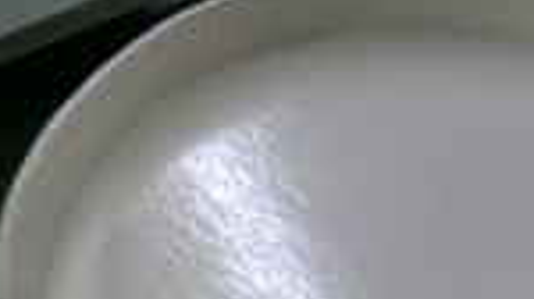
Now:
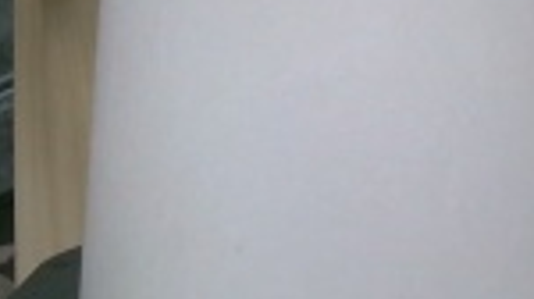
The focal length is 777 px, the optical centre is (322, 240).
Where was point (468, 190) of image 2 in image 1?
out of view
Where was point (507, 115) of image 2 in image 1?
out of view
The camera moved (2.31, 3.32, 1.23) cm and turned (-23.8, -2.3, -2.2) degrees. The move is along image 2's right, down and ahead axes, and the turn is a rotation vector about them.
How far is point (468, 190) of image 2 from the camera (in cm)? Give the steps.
Match in image 1: out of view, so can't triangulate
Depth ~ 5.6 cm
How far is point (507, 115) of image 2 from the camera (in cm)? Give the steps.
Match in image 1: out of view, so can't triangulate
Depth ~ 5.8 cm
